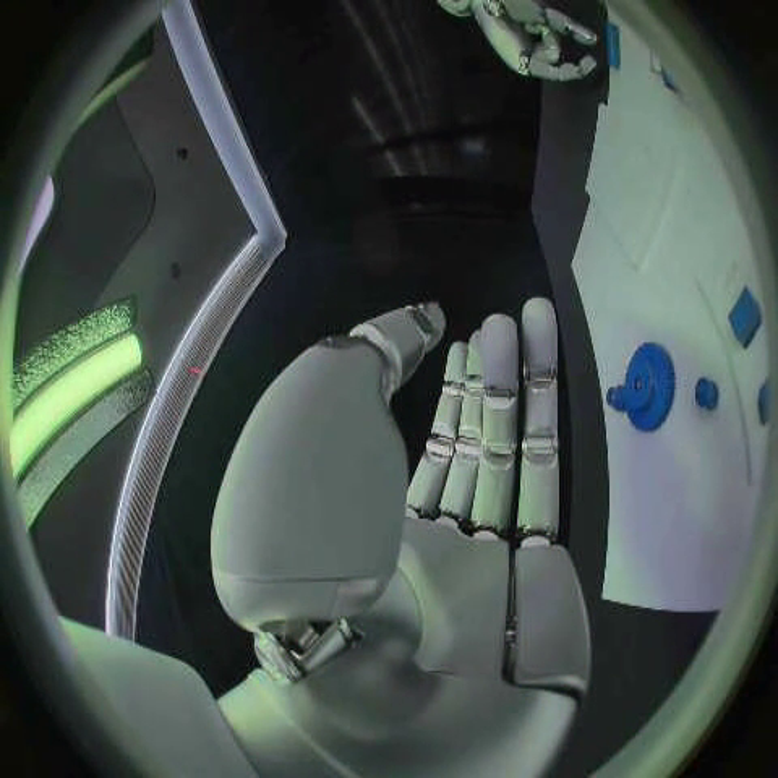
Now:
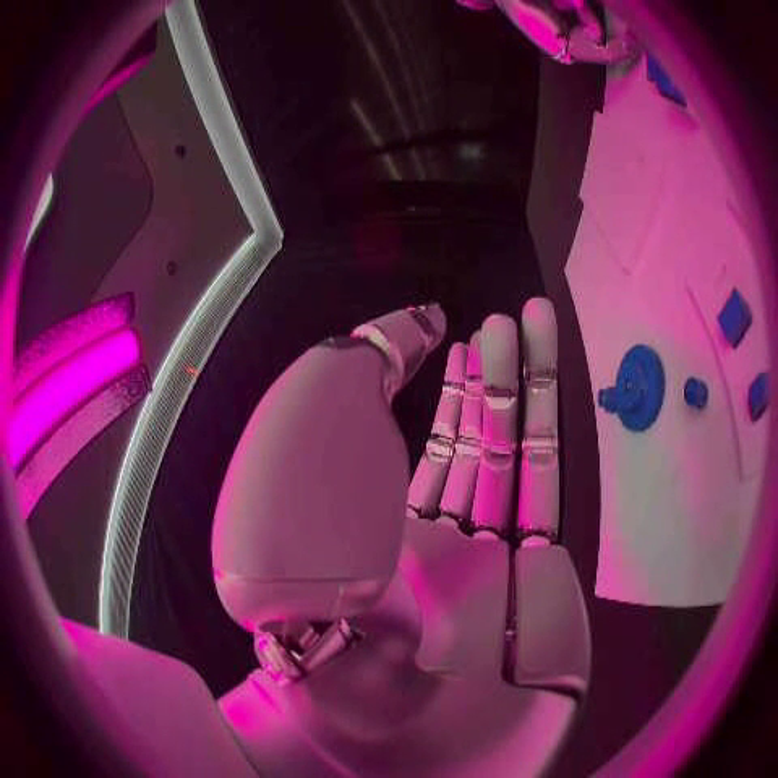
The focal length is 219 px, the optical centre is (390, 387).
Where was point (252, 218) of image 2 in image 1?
[254, 218]
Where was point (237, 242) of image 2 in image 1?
[240, 242]
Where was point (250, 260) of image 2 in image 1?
[252, 260]
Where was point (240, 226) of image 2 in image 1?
[243, 226]
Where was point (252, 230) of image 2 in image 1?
[255, 231]
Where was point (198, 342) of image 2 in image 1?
[202, 343]
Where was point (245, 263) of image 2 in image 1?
[248, 263]
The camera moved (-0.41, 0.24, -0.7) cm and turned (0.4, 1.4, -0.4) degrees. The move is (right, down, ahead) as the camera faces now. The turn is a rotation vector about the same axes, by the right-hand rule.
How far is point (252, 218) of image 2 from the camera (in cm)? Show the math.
In image 1: (254, 218)
Lens distortion: too large to triangulate
Estimated depth ~ 124.4 cm
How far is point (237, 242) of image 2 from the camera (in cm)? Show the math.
In image 1: (240, 242)
Lens distortion: too large to triangulate
Estimated depth ~ 121.3 cm
